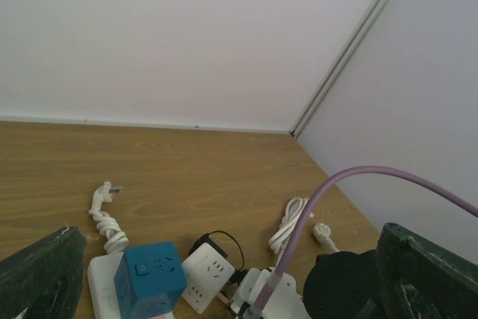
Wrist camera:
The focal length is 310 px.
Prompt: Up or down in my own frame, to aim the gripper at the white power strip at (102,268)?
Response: You'd move down.

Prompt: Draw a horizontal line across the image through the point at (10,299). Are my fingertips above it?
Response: Yes.

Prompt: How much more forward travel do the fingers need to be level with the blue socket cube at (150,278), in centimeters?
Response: 15.6 centimeters forward.

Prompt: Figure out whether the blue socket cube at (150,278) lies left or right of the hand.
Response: Left.

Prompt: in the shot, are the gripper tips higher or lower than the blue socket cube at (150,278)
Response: In the shot, the gripper tips appear higher than the blue socket cube at (150,278).

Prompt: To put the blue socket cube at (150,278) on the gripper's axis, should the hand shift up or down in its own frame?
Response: Move down.

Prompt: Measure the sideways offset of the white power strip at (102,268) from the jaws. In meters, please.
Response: That's 0.151 meters left.

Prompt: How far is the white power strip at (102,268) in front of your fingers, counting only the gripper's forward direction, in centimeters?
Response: Roughly 19.4 centimeters.

